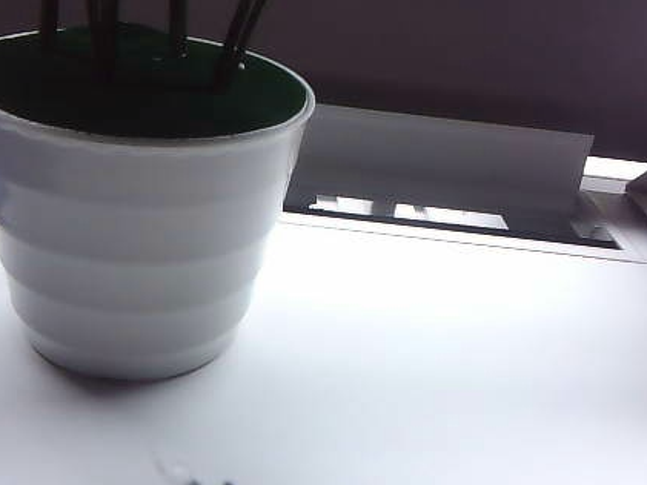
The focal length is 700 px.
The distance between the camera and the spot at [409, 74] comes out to 60.3 centimetres.
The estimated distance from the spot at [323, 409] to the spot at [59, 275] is 14.1 centimetres.
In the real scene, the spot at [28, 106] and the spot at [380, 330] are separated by 22.4 centimetres, point to point.
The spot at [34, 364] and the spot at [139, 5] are 35.2 centimetres apart.
